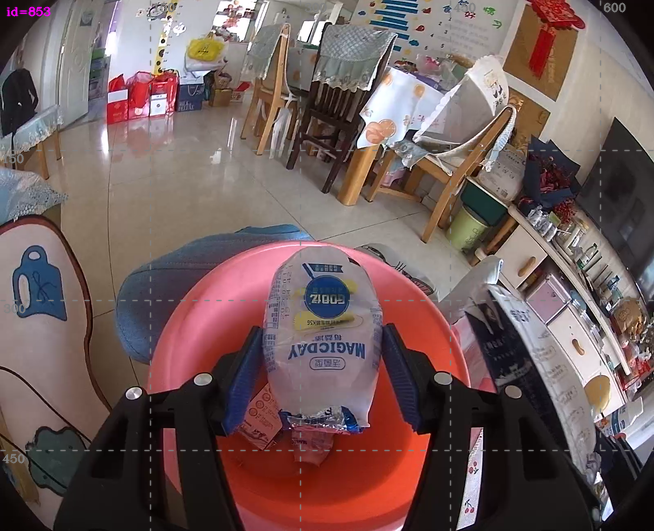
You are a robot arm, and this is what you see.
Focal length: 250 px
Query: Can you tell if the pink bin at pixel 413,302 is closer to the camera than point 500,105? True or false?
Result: True.
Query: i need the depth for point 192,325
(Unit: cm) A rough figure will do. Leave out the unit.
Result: 14
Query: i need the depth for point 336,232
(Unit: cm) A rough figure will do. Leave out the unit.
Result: 116
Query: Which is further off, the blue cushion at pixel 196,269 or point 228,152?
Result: point 228,152
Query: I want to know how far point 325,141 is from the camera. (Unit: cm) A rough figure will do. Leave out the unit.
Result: 149
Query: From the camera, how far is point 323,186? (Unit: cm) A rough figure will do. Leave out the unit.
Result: 136
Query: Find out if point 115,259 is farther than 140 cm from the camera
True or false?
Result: False.
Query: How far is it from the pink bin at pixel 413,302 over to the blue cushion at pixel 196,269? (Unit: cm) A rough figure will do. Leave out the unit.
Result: 20
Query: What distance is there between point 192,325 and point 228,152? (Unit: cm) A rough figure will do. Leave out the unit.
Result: 165
